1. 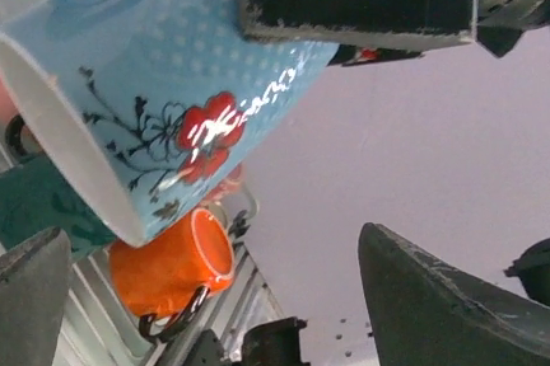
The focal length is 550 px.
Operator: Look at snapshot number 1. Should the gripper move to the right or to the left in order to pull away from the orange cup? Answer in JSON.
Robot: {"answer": "right"}
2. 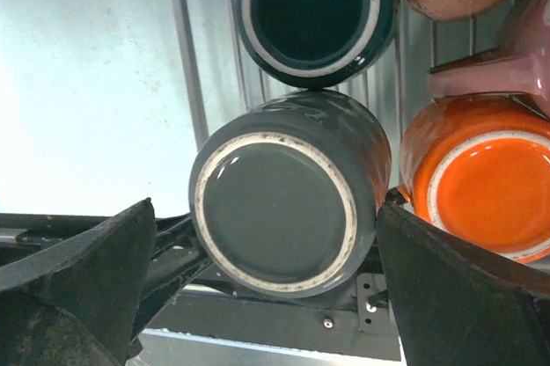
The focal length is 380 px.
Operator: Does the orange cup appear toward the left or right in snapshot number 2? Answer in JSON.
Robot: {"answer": "right"}
